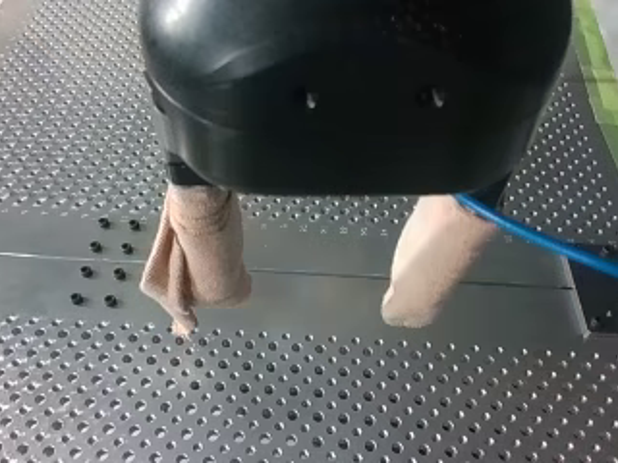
| closer one (pixel [317, 222], pixel [174, 357]) | pixel [174, 357] |
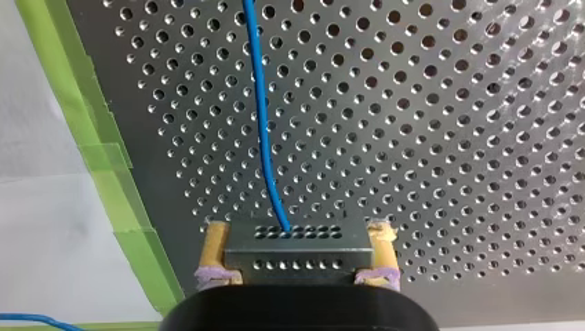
| closer one (pixel [531, 175], pixel [68, 160]) | pixel [531, 175] |
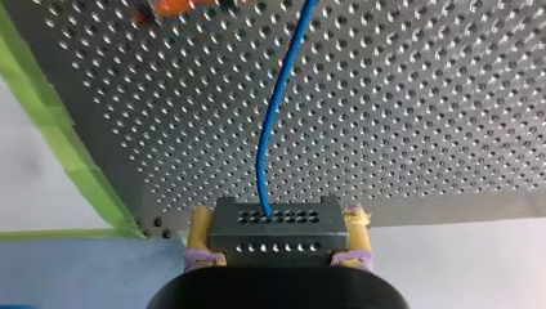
| closer one (pixel [515, 219], pixel [421, 149]) | pixel [421, 149] |
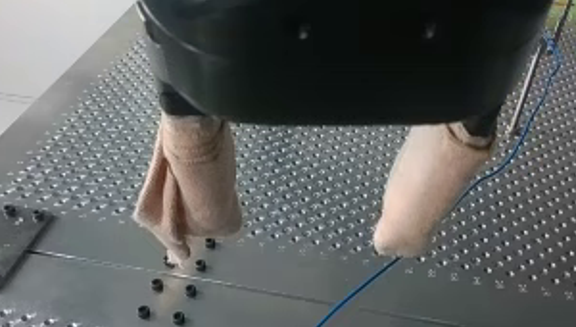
| closer one (pixel [50, 22], pixel [192, 272]) | pixel [192, 272] |
